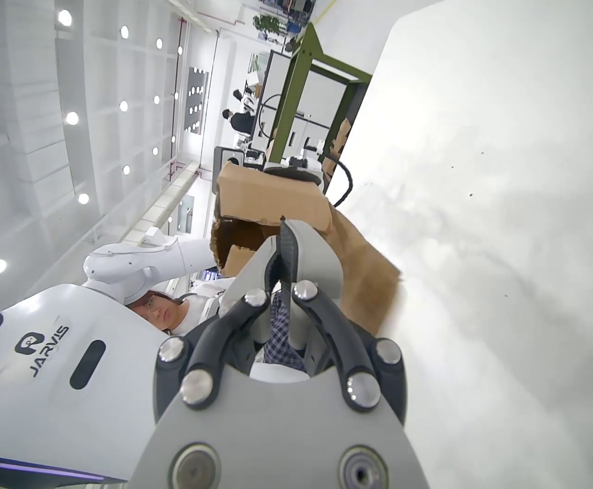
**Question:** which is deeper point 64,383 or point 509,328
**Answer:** point 64,383

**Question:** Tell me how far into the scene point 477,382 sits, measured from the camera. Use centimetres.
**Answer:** ~21.6cm

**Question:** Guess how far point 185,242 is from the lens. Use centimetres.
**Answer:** ~56.2cm

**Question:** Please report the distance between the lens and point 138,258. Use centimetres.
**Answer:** ~48.8cm

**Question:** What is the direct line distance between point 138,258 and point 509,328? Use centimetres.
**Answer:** ~63.1cm

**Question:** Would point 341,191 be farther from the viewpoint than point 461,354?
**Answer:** yes

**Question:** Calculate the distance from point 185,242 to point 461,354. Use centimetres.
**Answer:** ~58.0cm

